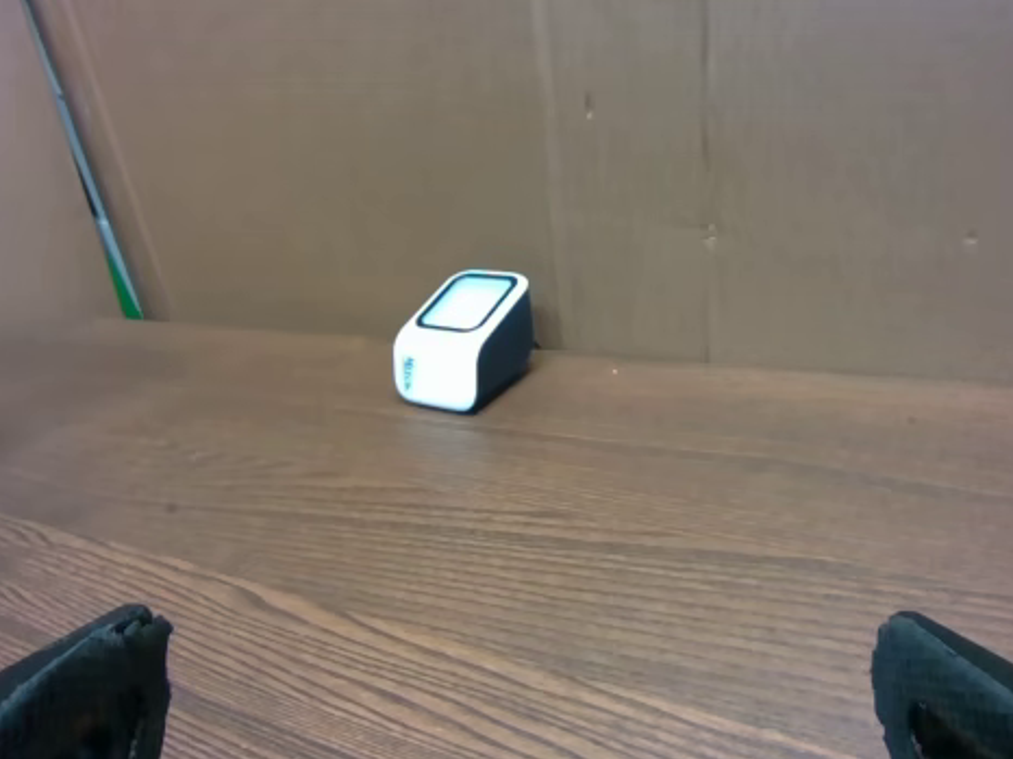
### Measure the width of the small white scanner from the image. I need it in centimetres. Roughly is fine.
12 cm.

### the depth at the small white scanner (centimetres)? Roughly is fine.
58 cm.

